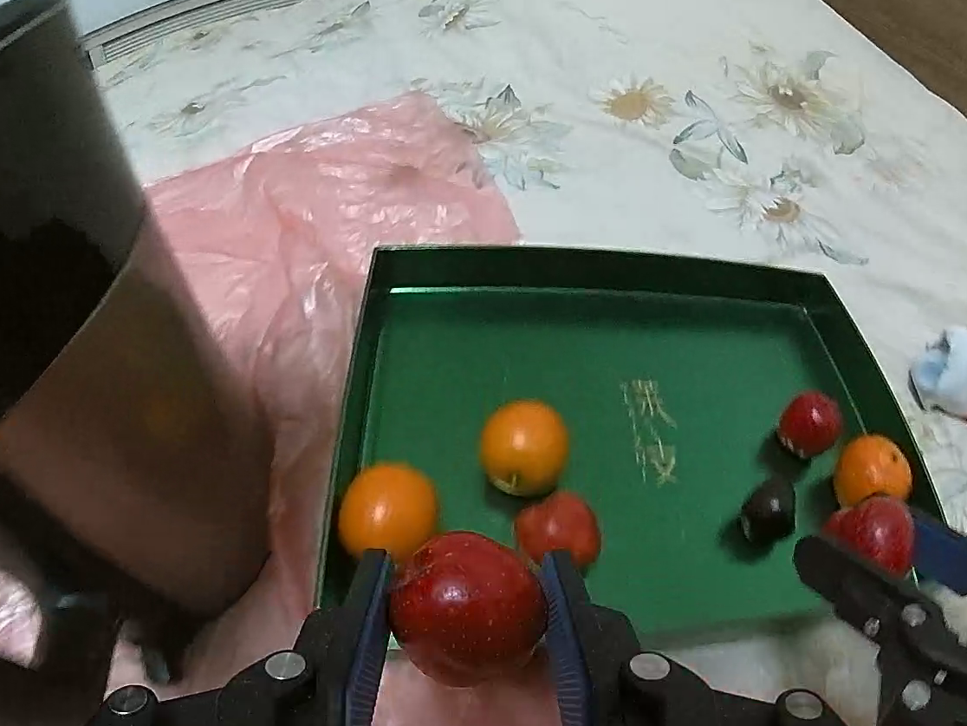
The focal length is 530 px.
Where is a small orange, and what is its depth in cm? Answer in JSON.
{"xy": [525, 443], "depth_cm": 21.2}
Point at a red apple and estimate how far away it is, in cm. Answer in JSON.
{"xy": [467, 608], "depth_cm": 9.7}
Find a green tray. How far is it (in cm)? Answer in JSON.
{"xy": [669, 365], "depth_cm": 27.9}
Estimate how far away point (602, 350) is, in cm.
28.5
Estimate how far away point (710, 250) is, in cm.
34.1
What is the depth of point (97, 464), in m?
0.123
